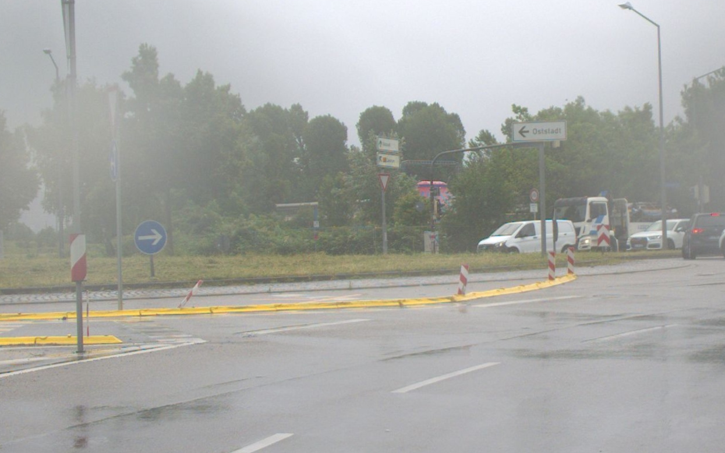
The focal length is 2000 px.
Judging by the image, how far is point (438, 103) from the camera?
45997 mm

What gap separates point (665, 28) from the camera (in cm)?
4503

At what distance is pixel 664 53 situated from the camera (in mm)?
45035

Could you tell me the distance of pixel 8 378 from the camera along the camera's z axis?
1795 cm

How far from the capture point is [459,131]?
4567 cm

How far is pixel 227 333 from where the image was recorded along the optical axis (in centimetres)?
2333

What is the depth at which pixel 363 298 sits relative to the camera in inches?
1230

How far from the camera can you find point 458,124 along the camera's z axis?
45.7 metres

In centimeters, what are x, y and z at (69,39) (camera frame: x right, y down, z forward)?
(-304, -193, 2088)

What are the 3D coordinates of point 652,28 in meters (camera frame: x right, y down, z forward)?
(6.61, -4.48, 45.38)

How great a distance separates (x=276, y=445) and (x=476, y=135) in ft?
109

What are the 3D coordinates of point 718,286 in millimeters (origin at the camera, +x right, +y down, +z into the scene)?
(5964, 996, 33271)

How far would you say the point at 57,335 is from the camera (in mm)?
22002
